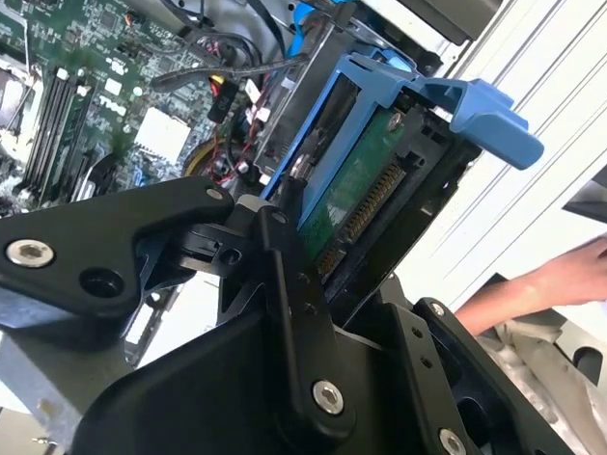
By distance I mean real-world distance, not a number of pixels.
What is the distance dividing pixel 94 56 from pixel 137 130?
0.076 metres

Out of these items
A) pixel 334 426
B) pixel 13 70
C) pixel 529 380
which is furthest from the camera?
pixel 529 380

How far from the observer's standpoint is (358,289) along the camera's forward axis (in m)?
0.117

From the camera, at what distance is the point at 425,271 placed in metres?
0.498

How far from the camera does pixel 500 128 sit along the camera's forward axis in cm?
8.5

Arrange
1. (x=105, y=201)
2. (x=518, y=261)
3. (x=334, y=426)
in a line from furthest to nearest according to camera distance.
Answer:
(x=518, y=261)
(x=105, y=201)
(x=334, y=426)

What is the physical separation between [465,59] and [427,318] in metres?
0.345

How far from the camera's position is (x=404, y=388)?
0.080 metres

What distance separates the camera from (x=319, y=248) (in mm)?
122

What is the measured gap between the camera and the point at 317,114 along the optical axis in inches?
7.16

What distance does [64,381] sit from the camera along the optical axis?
0.060 metres

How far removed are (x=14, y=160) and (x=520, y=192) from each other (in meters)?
0.565

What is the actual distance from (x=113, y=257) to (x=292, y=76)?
247 mm

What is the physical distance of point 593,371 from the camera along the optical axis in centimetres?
88.8

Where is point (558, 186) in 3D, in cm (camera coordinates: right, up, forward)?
(29.4, 4.7, 43.7)

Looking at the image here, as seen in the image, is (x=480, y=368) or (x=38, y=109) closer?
(x=480, y=368)

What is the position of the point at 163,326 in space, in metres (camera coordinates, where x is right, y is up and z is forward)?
(-0.174, -0.123, 0.472)

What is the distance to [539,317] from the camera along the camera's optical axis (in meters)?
0.881

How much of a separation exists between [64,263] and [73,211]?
0.62 inches

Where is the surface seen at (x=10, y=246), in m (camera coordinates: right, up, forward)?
(-0.050, -0.003, 0.064)

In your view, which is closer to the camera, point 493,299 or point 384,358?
point 384,358

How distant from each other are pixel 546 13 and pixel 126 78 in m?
0.403
